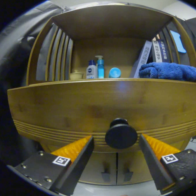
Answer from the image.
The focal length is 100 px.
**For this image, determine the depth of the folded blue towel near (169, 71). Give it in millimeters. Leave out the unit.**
175

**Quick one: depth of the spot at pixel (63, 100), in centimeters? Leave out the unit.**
19.2

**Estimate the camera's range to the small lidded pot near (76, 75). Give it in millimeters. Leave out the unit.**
463

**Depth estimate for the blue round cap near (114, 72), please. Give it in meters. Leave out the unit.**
0.237

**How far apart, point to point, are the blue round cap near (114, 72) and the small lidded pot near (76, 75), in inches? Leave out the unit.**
10.9

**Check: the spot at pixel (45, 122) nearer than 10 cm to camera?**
no

